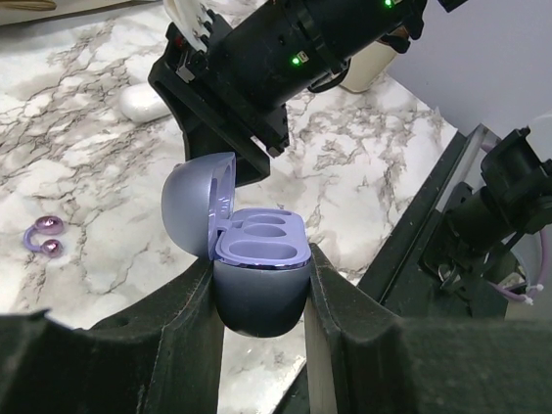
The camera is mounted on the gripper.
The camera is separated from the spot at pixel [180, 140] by 0.39 meters.
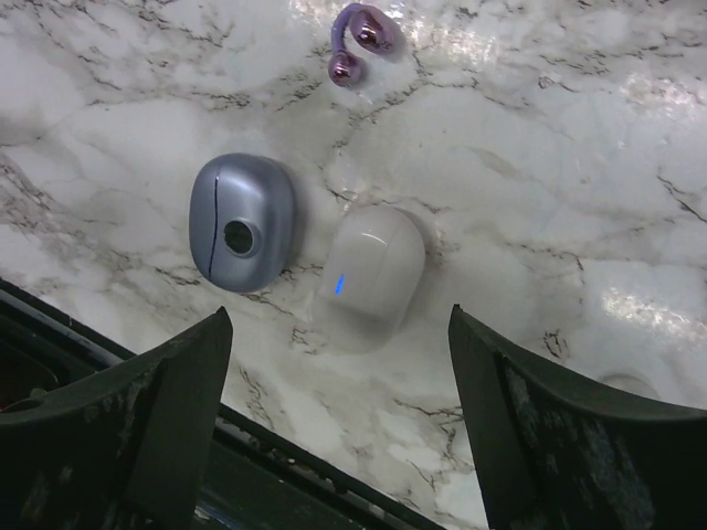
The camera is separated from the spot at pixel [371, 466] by 0.23 meters.
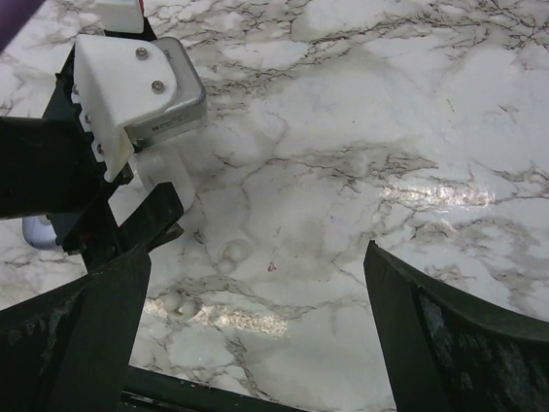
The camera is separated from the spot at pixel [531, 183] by 0.28 meters.
